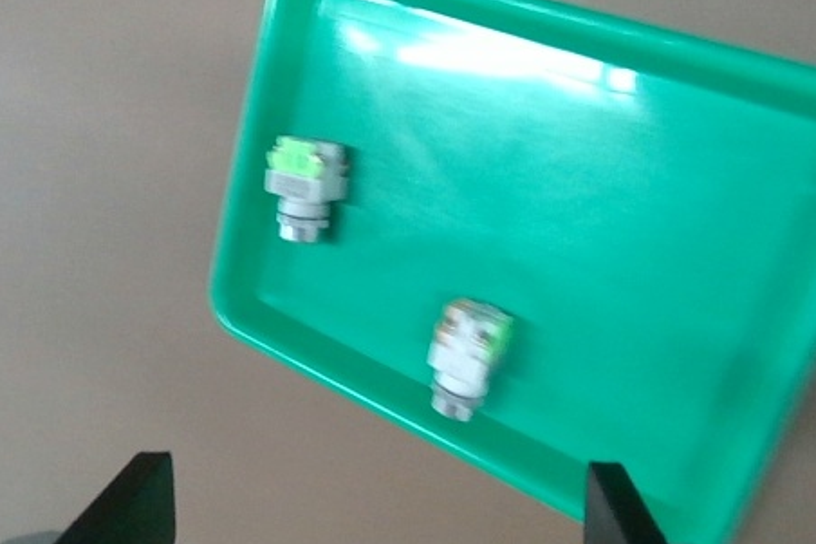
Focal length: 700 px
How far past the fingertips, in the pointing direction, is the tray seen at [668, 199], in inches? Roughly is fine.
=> 8 inches ahead.
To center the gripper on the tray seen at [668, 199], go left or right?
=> My answer: right.
